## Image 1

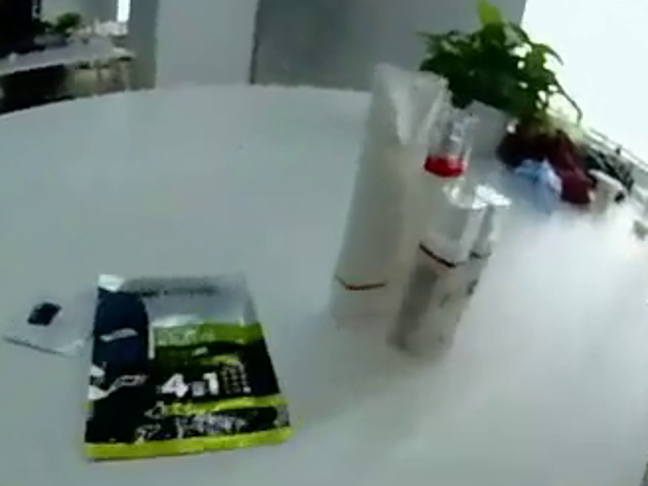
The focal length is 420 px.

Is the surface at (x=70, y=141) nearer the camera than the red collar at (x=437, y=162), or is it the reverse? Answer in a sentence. Of the surface at (x=70, y=141) and the red collar at (x=437, y=162), the camera is closer to the red collar at (x=437, y=162).
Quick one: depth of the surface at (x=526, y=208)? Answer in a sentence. Seen from the camera, the surface at (x=526, y=208) lies at a depth of 69.9 centimetres.
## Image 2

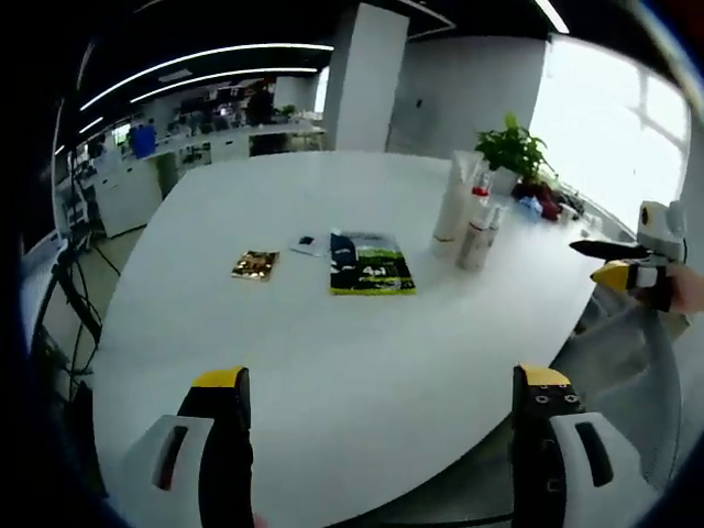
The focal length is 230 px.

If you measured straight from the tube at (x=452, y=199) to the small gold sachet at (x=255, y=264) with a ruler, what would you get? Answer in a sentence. From the tube at (x=452, y=199) to the small gold sachet at (x=255, y=264) it is 31.5 centimetres.
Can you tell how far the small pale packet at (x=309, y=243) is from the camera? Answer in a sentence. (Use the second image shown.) By my estimate, the small pale packet at (x=309, y=243) is 37.3 centimetres from the camera.
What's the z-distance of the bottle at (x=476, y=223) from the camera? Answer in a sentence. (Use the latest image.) The distance between the lens and the bottle at (x=476, y=223) is 33.4 centimetres.
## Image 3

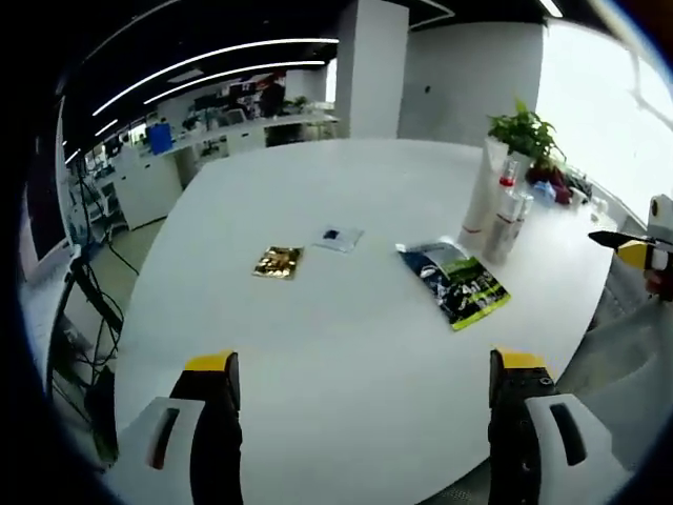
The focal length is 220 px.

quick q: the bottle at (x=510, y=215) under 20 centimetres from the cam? No
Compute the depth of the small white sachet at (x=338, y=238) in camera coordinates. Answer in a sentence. The camera is separated from the small white sachet at (x=338, y=238) by 35.7 centimetres.
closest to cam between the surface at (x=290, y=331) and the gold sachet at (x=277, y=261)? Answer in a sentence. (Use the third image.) Between the surface at (x=290, y=331) and the gold sachet at (x=277, y=261), the one that comes first in depth is the surface at (x=290, y=331).
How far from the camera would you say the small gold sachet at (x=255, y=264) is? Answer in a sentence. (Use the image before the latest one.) In camera coordinates, the small gold sachet at (x=255, y=264) has a depth of 31.2 centimetres.
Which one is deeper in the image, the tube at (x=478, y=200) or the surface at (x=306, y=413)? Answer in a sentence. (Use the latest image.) Between the surface at (x=306, y=413) and the tube at (x=478, y=200), the object deeper in the scene is the tube at (x=478, y=200).
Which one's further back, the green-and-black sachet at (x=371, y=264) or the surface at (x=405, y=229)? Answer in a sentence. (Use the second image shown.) Of the pair the green-and-black sachet at (x=371, y=264) and the surface at (x=405, y=229), the one farther out is the surface at (x=405, y=229).
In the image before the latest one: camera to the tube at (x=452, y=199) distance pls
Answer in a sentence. Looking through the camera, the tube at (x=452, y=199) is about 33.8 centimetres away.
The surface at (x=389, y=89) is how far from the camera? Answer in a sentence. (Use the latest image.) The camera sees the surface at (x=389, y=89) at a depth of 217.0 centimetres.
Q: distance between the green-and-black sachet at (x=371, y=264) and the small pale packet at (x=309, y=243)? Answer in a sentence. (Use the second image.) Going straight from the green-and-black sachet at (x=371, y=264) to the small pale packet at (x=309, y=243) covers 11.1 centimetres.
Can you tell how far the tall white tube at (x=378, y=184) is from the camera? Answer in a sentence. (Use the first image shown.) The image puts the tall white tube at (x=378, y=184) at a depth of 25.9 centimetres.
